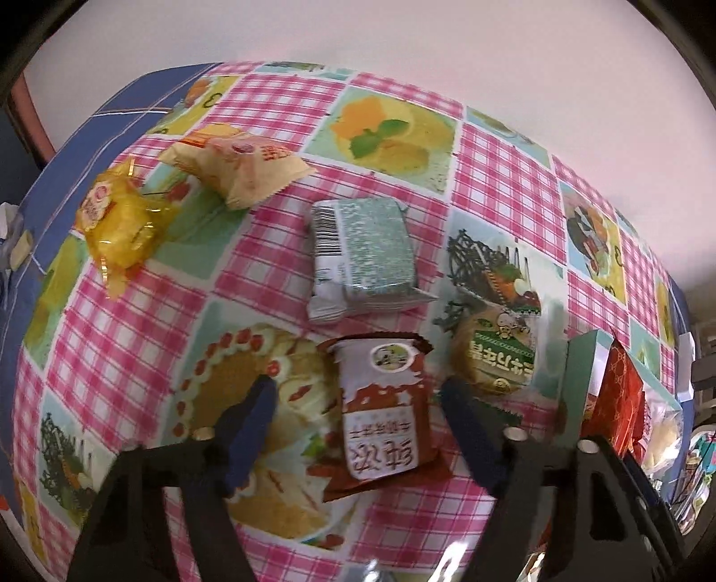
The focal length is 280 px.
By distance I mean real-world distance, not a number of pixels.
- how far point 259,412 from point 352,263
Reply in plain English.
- roughly 7.9 centimeters
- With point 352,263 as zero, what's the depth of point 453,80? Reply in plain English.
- Point 453,80 is 8.5 centimeters farther back.
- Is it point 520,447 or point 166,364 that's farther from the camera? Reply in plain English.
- point 166,364
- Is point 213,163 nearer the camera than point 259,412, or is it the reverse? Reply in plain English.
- Point 259,412 sits closer.
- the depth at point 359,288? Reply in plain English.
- Around 13.0 centimeters.
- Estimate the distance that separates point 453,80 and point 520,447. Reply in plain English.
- ~34.0 centimeters
